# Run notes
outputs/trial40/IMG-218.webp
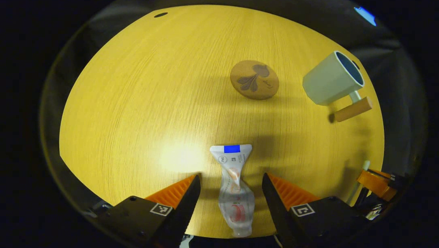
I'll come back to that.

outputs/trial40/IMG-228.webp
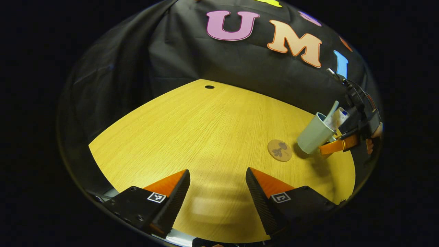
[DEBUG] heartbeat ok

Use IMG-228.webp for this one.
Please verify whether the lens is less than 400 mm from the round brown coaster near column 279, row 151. yep
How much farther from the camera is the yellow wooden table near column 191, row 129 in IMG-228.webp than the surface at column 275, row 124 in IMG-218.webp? 108 mm
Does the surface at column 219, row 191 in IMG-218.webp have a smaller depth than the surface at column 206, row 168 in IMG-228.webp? yep
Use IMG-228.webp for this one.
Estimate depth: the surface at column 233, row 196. around 162 mm
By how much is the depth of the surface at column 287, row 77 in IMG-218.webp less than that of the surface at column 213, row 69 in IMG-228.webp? 383 mm
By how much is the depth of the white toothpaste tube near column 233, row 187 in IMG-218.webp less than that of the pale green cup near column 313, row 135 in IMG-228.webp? 72 mm
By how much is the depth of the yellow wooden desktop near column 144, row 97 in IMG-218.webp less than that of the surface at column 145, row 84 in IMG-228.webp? 405 mm
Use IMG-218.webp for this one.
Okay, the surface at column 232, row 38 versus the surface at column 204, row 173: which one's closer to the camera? the surface at column 204, row 173
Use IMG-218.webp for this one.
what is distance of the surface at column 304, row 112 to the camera around 186 mm
